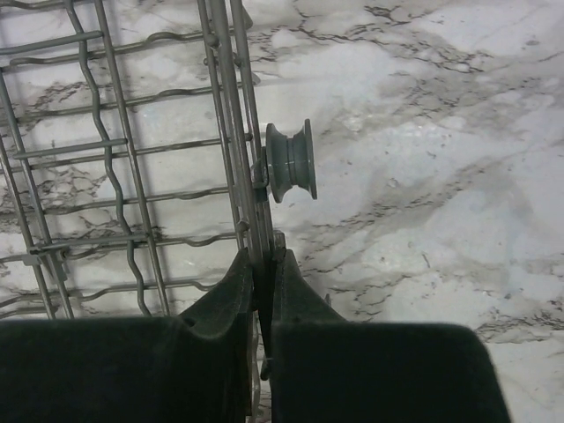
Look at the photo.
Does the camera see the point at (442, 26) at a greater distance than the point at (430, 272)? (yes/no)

no

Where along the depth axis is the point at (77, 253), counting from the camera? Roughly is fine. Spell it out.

two hundred twenty-nine millimetres

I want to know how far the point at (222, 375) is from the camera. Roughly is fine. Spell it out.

sixty-one millimetres

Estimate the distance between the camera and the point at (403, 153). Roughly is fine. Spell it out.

one hundred ninety-eight millimetres

